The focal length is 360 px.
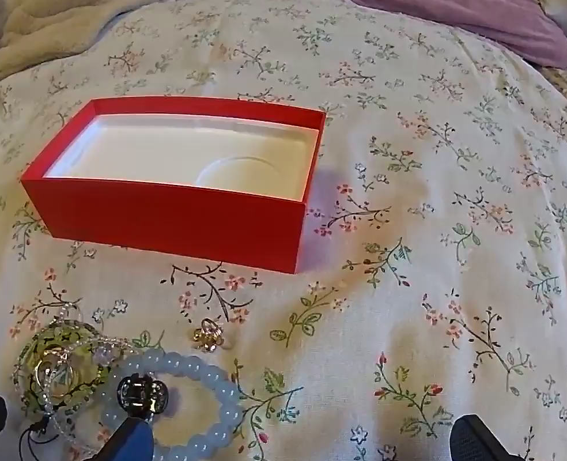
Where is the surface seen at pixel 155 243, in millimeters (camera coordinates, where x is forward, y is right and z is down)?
(206, -77, 5)

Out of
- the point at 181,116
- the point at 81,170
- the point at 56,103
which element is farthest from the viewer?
the point at 56,103

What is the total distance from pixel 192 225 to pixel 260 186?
45 millimetres

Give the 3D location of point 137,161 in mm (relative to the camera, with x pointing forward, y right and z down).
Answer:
(217, -94, -49)

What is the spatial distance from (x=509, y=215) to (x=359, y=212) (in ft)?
0.429

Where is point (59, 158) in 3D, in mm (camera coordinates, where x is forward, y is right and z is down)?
(211, -155, -60)

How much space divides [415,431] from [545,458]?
89 millimetres

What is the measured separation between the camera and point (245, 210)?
0.573 ft

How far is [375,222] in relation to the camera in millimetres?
235

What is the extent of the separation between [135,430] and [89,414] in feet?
0.293

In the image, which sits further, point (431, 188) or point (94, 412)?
point (431, 188)

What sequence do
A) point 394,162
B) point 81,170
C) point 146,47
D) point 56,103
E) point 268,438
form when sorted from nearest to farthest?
1. point 268,438
2. point 81,170
3. point 394,162
4. point 56,103
5. point 146,47

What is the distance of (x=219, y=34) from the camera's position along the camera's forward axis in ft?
1.264

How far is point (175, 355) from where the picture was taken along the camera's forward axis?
6.82 inches

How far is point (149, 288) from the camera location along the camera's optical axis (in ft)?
0.647

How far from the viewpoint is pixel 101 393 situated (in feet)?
0.511

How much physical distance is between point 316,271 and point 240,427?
10.0 centimetres

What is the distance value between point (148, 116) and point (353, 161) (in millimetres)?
161

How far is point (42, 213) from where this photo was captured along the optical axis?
0.201 m

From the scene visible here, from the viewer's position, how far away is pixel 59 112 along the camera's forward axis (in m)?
0.329

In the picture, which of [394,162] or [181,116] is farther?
[394,162]

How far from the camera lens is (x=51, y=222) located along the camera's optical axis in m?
0.206
